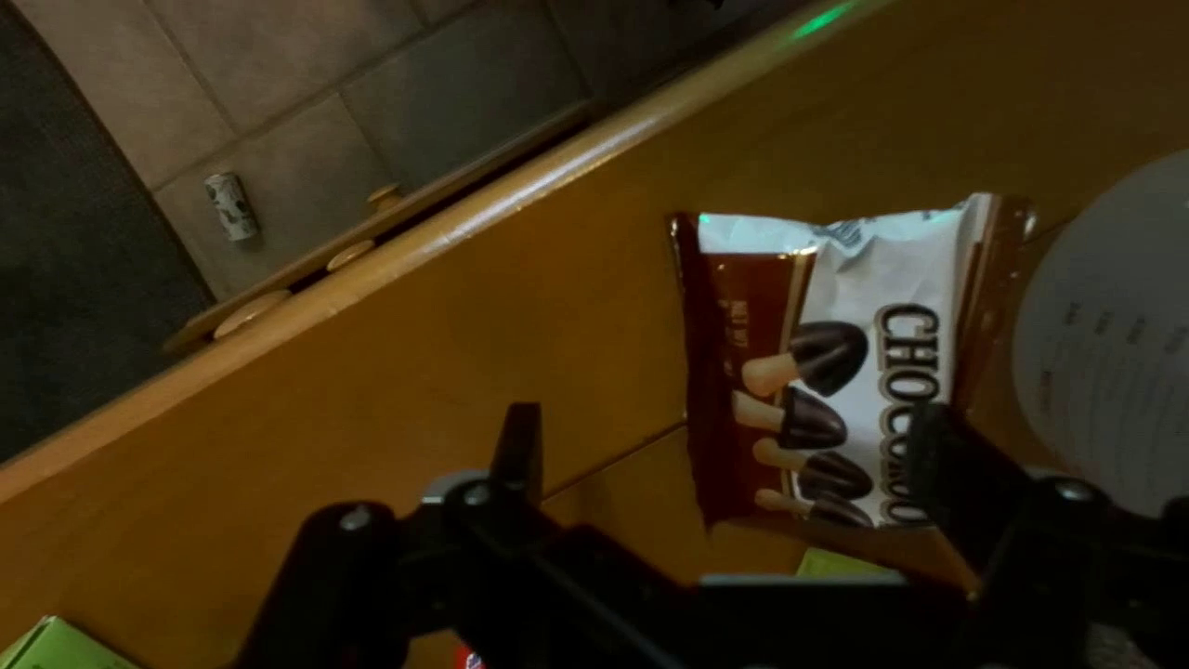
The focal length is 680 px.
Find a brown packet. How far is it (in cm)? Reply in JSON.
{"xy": [852, 303], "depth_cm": 17.1}
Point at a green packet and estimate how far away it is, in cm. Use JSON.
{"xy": [59, 639], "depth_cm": 19.9}
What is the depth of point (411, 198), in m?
0.726
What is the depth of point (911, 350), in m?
0.168
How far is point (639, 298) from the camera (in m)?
0.196
